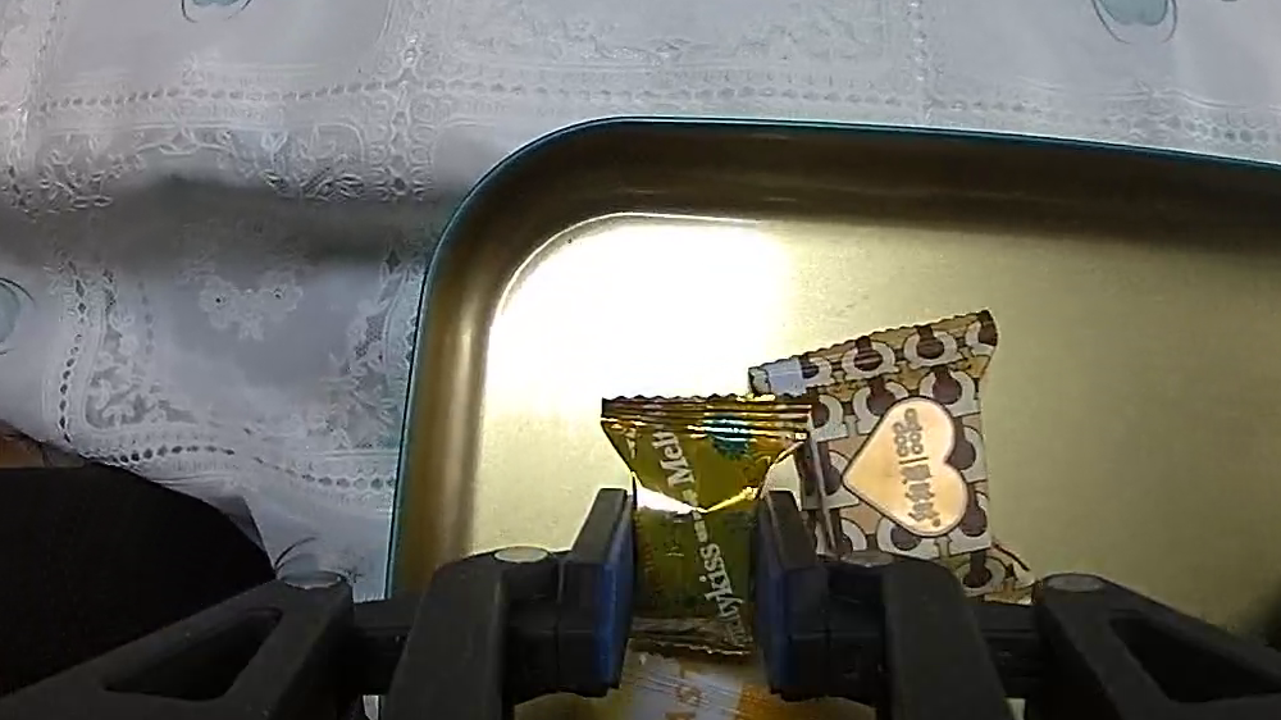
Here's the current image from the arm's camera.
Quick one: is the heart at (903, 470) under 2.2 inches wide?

yes

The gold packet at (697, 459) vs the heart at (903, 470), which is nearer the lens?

Going with the gold packet.

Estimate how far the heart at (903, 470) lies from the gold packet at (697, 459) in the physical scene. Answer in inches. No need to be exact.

It's about 2 inches.

